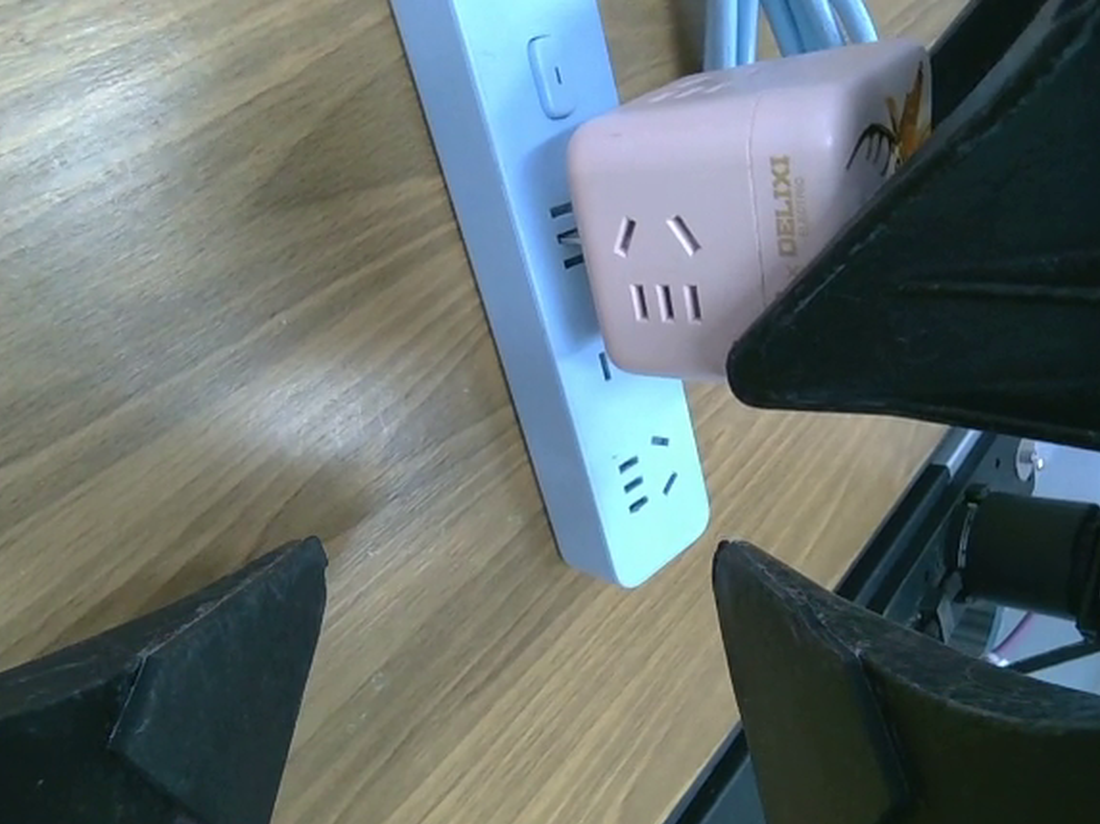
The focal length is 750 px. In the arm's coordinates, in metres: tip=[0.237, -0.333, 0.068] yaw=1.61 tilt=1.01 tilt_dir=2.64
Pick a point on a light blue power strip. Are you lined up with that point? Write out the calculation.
Light blue power strip: at (511, 75)
Where the gripper would land if lowered vertically: (386, 522)
Error right in the image ≈ 0.016 m
Error up in the image ≈ 0.104 m
Image right, in the arm's axes = (cos(yaw), sin(yaw)) = (cos(1.61), sin(1.61)) = (-0.039, 0.999)
Image up, in the arm's axes = (-sin(yaw), cos(yaw)) = (-0.999, -0.039)
Move = error right · image right + error up · image up = 0.016 · (-0.039, 0.999) + 0.104 · (-0.999, -0.039) = (-0.105, 0.012) m
Target = tip + move = (0.237, -0.333) + (-0.105, 0.012) = (0.132, -0.321) m
Distance to move = √((-0.105)² + 0.012²) = 0.106 m
Lined up (within 0.02 m)? 0.106 ≥ 0.02, so no
